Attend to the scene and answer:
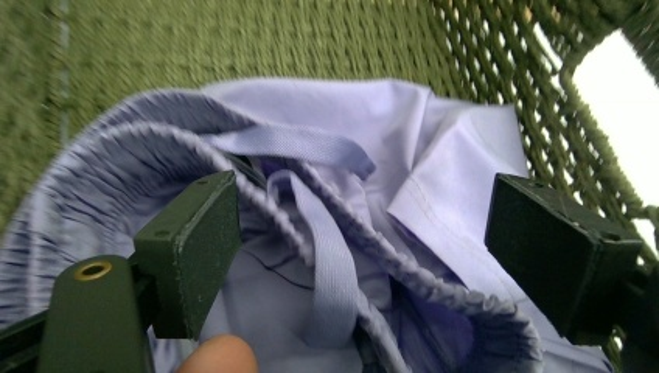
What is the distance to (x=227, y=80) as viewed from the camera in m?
0.211

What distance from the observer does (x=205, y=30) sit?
0.220m

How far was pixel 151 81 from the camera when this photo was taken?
7.82 inches

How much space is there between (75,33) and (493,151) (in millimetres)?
252

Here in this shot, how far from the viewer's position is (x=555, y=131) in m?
0.189

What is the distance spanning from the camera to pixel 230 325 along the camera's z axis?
159 mm

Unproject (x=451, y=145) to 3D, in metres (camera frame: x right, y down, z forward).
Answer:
(0.063, -0.021, 0.174)

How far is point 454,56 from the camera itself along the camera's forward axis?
0.846 ft

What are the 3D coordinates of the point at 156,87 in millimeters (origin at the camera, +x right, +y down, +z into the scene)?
(-102, -58, 198)

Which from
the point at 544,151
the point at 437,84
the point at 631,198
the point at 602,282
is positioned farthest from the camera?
the point at 437,84

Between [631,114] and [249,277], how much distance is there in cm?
37.7

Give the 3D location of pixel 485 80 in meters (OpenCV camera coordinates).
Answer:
(0.108, -0.074, 0.233)

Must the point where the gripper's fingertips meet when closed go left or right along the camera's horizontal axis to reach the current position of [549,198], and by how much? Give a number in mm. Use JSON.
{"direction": "right", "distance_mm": 44}

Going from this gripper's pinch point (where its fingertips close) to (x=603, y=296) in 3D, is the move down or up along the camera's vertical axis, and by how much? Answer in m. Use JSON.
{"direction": "down", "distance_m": 0.020}

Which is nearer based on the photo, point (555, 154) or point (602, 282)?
point (602, 282)

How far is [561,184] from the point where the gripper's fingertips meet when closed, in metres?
0.143

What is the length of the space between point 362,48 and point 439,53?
0.210 feet

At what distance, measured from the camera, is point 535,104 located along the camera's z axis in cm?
19.9

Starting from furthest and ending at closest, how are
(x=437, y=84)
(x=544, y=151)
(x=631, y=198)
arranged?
(x=437, y=84), (x=544, y=151), (x=631, y=198)

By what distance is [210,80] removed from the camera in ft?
0.683

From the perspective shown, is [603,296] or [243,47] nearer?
[603,296]

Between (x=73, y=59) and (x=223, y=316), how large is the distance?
0.554ft

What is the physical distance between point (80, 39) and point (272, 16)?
0.119 m

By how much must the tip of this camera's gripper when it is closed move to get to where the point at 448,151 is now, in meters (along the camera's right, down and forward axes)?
(0.051, -0.020, 0.062)

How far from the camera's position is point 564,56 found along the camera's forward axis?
181 mm

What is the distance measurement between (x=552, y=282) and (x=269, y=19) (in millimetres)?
232

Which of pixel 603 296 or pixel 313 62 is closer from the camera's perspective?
pixel 603 296
